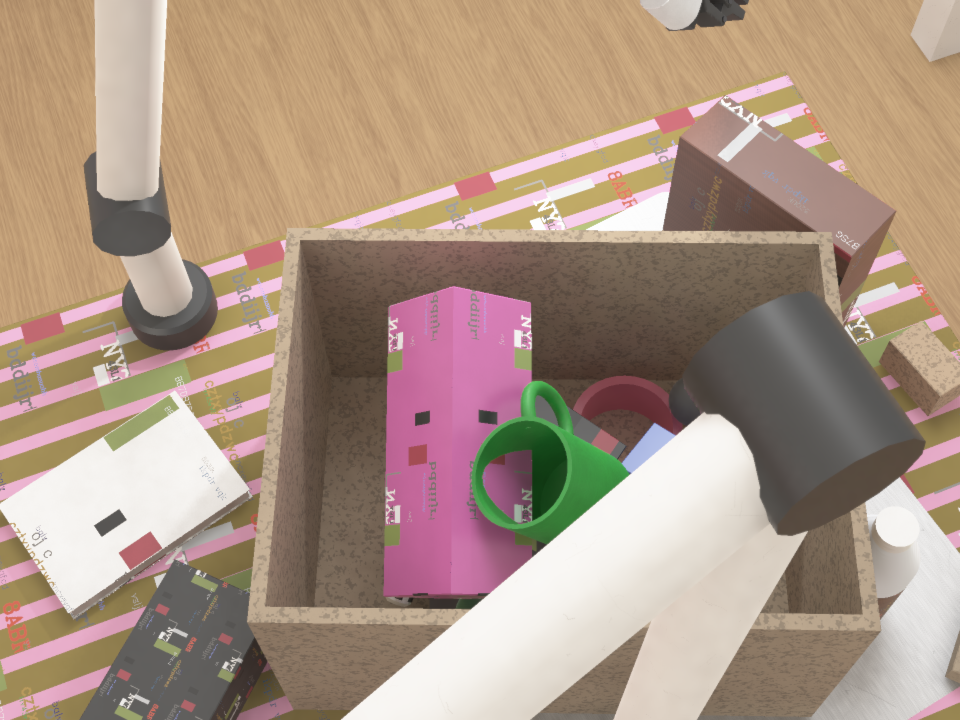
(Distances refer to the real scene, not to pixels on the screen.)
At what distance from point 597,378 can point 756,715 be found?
0.312 m

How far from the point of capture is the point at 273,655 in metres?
0.931

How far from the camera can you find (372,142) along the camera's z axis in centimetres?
210.5

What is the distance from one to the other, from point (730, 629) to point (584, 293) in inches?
20.76

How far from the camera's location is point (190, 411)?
3.827 feet

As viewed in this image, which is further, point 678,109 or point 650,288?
point 678,109

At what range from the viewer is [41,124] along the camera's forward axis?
2130mm

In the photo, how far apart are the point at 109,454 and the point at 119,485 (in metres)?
0.031

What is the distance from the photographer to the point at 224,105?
2144mm

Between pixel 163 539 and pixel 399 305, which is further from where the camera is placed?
pixel 163 539

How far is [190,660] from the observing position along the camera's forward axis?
39.95 inches

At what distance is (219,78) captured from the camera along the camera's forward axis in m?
2.170

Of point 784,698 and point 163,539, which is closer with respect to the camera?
point 784,698

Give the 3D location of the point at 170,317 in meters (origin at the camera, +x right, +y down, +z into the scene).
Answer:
(-0.269, -0.037, 1.189)

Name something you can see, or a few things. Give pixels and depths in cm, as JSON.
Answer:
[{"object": "box", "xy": [923, 368], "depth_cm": 115.1}]

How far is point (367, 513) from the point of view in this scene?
3.719 feet

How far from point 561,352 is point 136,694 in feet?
1.419

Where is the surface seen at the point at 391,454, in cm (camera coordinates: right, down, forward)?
(-6.1, 6.6, 94.8)
